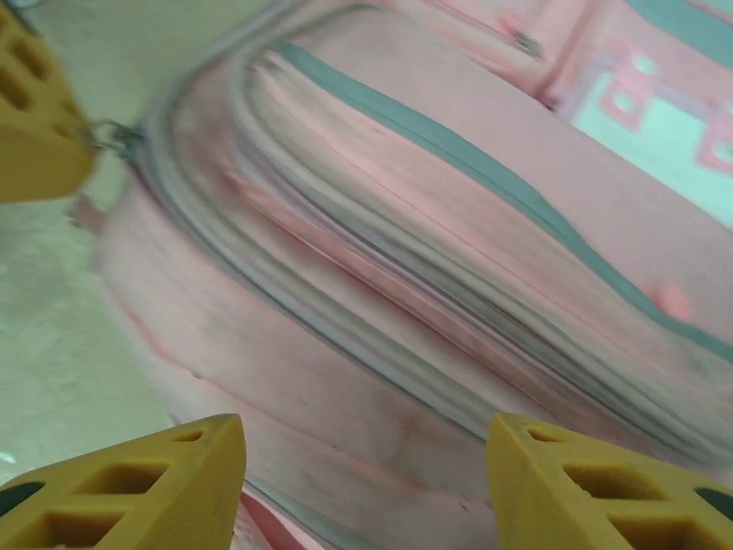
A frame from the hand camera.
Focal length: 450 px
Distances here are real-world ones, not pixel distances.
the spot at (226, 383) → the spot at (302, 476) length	3.8 cm
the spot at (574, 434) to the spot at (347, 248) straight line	9.6 cm
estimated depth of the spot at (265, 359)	14.4 cm
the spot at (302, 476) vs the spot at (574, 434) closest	The spot at (574, 434)
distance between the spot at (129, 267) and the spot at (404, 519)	12.1 cm
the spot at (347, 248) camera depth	15.7 cm
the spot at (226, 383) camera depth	14.4 cm
